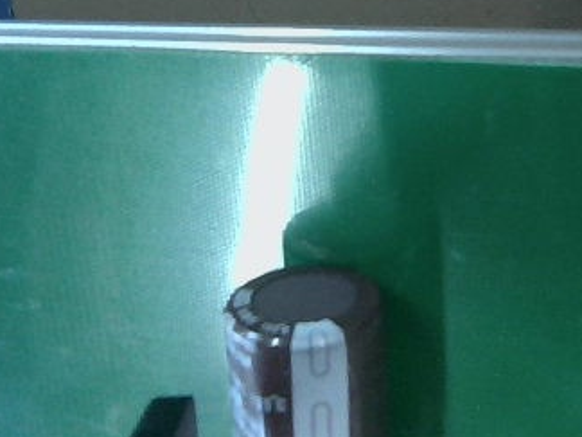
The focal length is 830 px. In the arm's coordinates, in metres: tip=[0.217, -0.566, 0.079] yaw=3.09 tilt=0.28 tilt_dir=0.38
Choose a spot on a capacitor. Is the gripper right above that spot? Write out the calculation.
Capacitor: pixel (308, 409)
Spot straight below the gripper: (451, 391)
Gap right in the picture ≈ -0.023 m
Gap up in the picture ≈ 0.006 m (measured parallel to the ground, though from here the point appears below the landing spot)
Picture right, in the arm's axes = (cos(yaw), sin(yaw)) = (cos(3.09), sin(3.09)) = (-0.999, 0.052)
Picture up, in the arm's axes = (-sin(yaw), cos(yaw)) = (-0.052, -0.999)
Move = gap right × picture right + gap up × picture up = -0.023 × (-0.999, 0.052) + 0.006 × (-0.052, -0.999) = (0.023, -0.007) m
Target = tip + move = (0.217, -0.566) + (0.023, -0.007) = (0.240, -0.573) m
Length of the move = √(0.023² + (-0.007)²) = 0.024 m
Lined up (within 0.02 m)? 0.024 ≥ 0.02, so no
